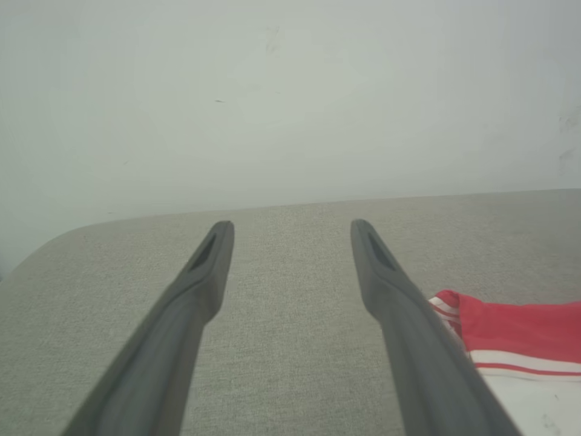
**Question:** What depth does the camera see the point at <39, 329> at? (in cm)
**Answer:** 30.5 centimetres

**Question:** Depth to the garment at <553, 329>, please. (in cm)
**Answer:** 25.5 centimetres

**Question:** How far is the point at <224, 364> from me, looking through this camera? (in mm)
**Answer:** 257 millimetres

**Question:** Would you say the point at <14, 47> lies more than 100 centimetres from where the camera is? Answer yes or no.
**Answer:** no

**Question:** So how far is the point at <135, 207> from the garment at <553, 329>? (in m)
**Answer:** 0.734 metres

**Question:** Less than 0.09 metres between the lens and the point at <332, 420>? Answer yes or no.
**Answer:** no

